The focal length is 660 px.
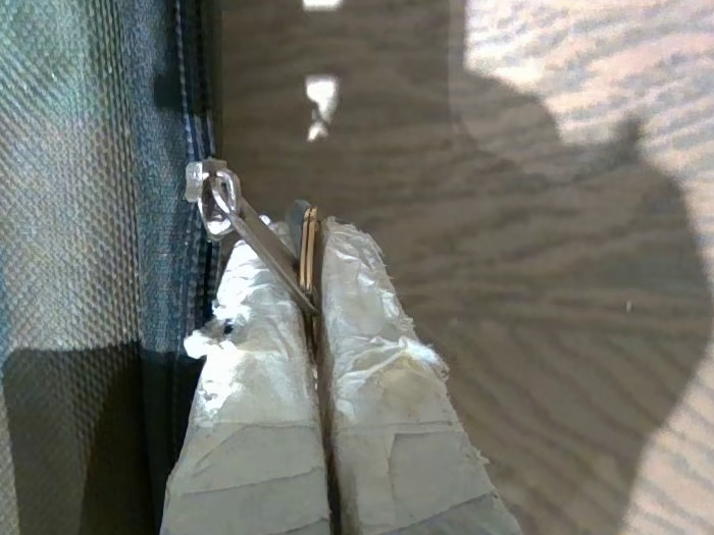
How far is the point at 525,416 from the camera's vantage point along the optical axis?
32.1 centimetres

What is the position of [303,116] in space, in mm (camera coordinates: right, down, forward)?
(-23, -60, 264)

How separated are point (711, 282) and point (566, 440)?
3.72 inches

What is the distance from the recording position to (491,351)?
1.013 ft

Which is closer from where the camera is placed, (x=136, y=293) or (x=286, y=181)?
(x=136, y=293)

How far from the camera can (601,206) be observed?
0.293 m

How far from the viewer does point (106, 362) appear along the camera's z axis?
0.118 m

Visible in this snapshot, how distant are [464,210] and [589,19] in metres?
0.085

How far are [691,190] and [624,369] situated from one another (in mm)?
84

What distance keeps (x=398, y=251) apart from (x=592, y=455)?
0.468 ft

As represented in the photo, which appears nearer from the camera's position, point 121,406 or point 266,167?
point 121,406

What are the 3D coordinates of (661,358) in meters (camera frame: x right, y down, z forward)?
(0.135, 0.042, 0.320)

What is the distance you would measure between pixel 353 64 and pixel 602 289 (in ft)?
0.481

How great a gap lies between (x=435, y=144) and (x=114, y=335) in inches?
7.31

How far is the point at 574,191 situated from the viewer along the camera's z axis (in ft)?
0.949

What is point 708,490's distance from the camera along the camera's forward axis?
346mm

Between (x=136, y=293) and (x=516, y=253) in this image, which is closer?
(x=136, y=293)

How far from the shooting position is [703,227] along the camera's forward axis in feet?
0.991

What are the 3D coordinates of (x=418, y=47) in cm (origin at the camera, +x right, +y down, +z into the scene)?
(2.2, -8.5, 26.2)

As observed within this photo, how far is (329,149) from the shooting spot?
0.270 m

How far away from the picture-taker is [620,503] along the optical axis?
1.127ft
